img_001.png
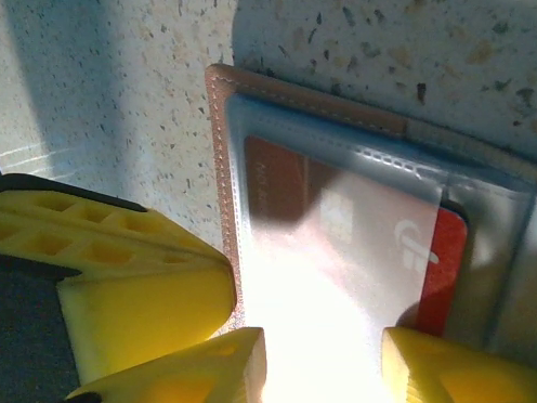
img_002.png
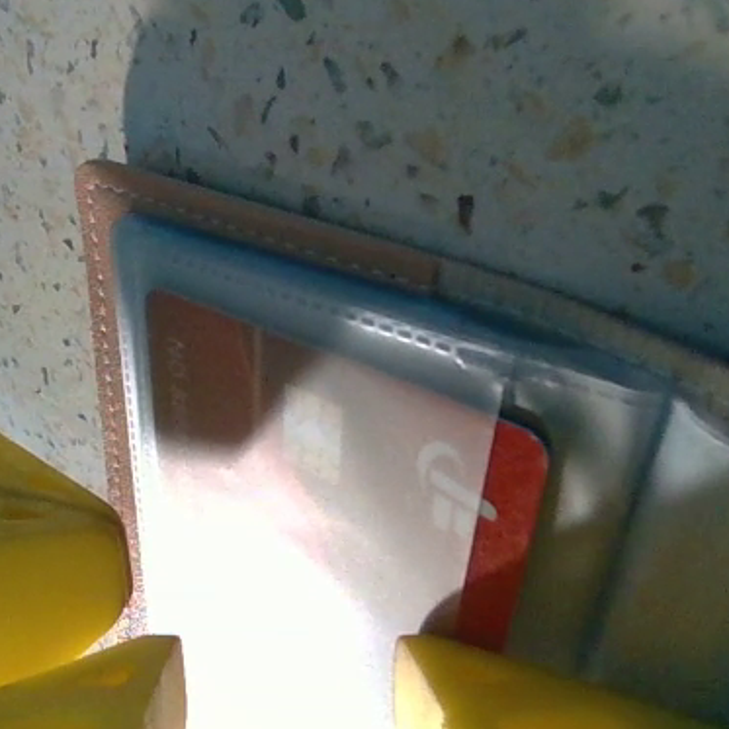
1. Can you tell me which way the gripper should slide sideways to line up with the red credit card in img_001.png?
right
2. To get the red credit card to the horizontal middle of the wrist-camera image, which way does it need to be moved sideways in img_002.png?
left
